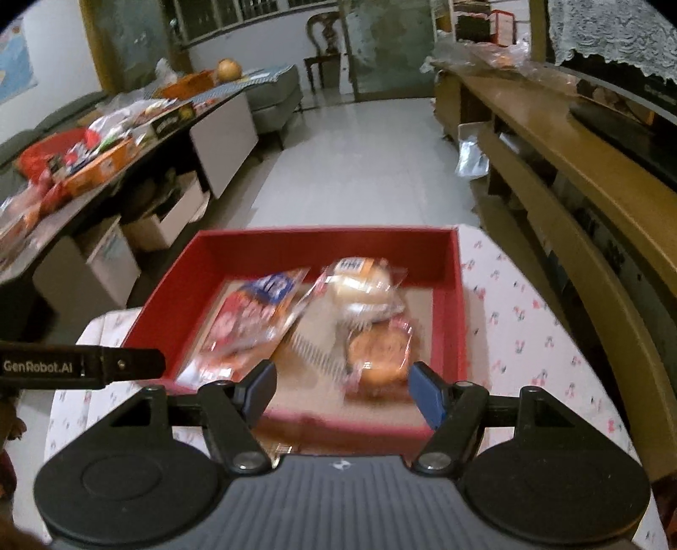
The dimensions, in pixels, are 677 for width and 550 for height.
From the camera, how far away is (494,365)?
252 millimetres

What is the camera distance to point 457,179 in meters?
1.051

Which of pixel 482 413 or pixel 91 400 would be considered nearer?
pixel 482 413

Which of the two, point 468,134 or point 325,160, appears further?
point 325,160

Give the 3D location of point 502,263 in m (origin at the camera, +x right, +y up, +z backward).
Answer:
(0.188, 0.037, -0.335)

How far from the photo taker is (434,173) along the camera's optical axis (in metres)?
1.108

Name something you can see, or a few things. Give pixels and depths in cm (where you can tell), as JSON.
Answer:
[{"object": "orange wrapped pastry", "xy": [377, 356], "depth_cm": 24.7}, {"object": "red box", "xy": [453, 296]}, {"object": "pale tiled floor", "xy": [360, 169], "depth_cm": 121.2}, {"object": "pale wrapped cake", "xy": [362, 288], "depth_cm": 26.7}, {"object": "red-and-blue snack bag", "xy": [250, 322], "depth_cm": 26.3}]

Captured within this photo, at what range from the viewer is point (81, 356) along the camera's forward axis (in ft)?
0.328

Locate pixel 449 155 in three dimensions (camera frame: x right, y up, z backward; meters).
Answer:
(0.469, 0.611, -1.224)

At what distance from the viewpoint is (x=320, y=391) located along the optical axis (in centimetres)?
26.2

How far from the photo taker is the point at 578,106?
420 mm

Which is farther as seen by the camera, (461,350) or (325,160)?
(325,160)

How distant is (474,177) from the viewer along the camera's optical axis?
2.484 feet

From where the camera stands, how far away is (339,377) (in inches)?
10.58

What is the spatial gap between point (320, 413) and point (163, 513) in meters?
0.221

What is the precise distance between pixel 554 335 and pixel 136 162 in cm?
82.8

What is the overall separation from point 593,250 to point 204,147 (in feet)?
3.469

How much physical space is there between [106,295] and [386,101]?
2.334m
